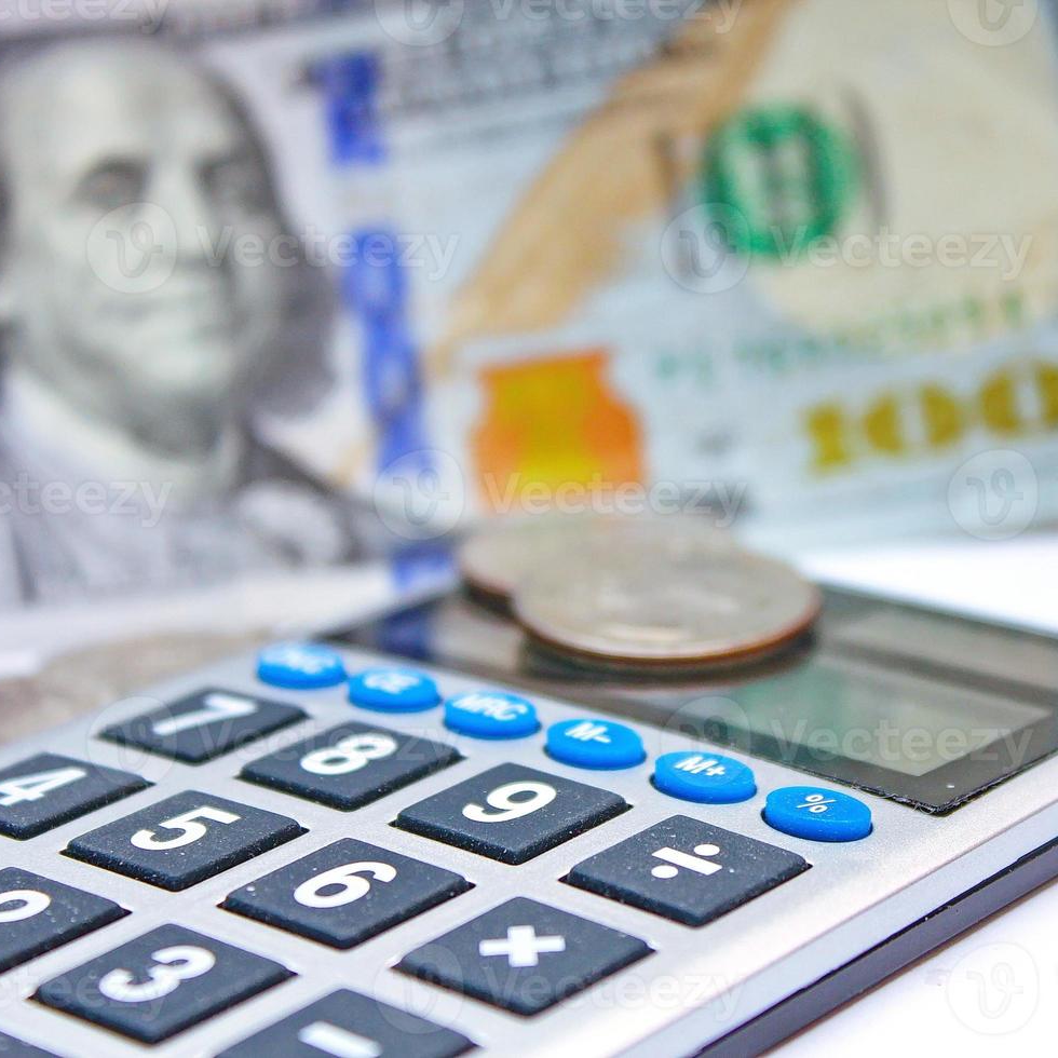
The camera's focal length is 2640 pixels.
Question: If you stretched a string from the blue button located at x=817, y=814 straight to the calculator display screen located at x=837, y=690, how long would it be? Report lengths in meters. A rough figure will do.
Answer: about 0.03 m

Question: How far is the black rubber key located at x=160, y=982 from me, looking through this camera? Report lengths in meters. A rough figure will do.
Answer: about 0.17 m

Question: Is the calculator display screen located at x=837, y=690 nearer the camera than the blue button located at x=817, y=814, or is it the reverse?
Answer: the blue button

